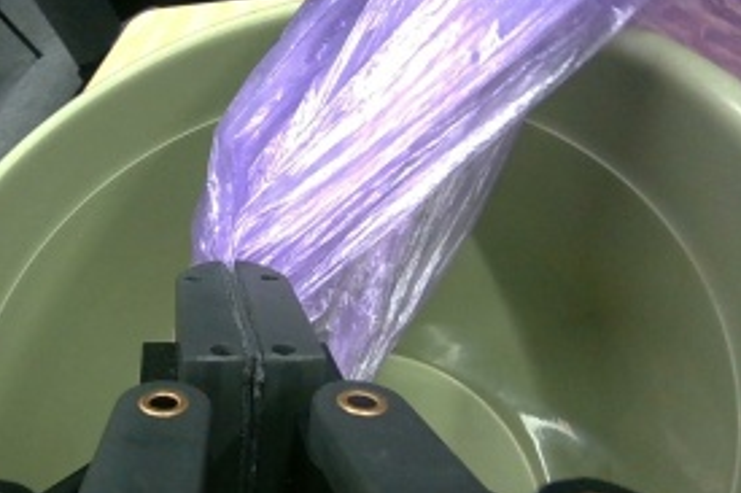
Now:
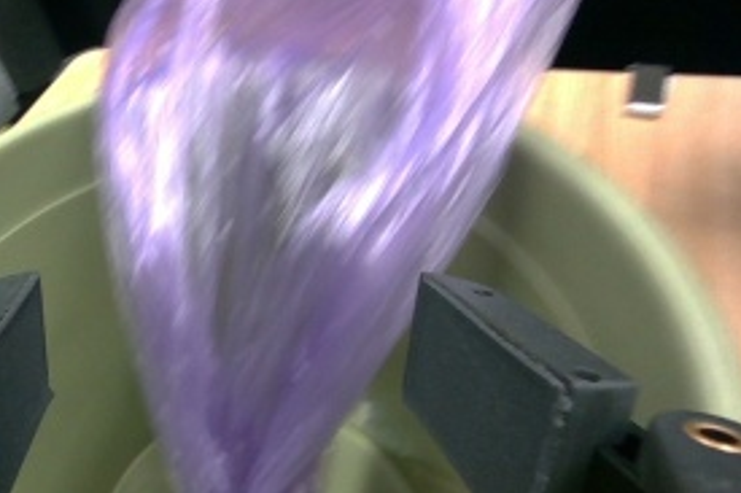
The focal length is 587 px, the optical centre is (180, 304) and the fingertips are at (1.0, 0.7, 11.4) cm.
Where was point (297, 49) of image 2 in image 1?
out of view
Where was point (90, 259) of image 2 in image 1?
[160, 220]
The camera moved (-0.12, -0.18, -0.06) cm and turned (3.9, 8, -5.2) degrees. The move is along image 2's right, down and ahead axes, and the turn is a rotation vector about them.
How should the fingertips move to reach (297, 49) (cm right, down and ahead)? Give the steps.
Same point in image 1: out of view, so can't triangulate
Depth by eye ≈ 14.5 cm
Right of the camera = (x − centre x) × depth / focal length = (297 − 180) × 14.5 / 587 = 2.9 cm
Down from the camera = (y − centre y) × depth / focal length = (49 − 304) × 14.5 / 587 = -6.3 cm
From the fingertips = (right, down, depth) − fingertips = (2.9, -6.3, 14.5) − (1.0, 0.7, 11.4) = (1.9, -7.0, 3.1) cm
Between the fingers? no
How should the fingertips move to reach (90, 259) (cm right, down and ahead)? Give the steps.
Same point in image 1: (160, 220)
Lens distortion: small
With the camera's turn undone = (160, 220) rotated by (-3.9, -8, 5.2) degrees = (84, 254)
Disparity in x = 84 − 90 = -6 px, too small to triangulate
Depth by eye ≈ 23.9 cm
Right of the camera = (x − centre x) × depth / focal length = (90 − 180) × 23.9 / 587 = -3.7 cm
Down from the camera = (y − centre y) × depth / focal length = (259 − 304) × 23.9 / 587 = -1.8 cm
From the fingertips = (right, down, depth) − fingertips = (-3.7, -1.8, 23.9) − (1.0, 0.7, 11.4) = (-4.7, -2.5, 12.5) cm
Between the fingers? no
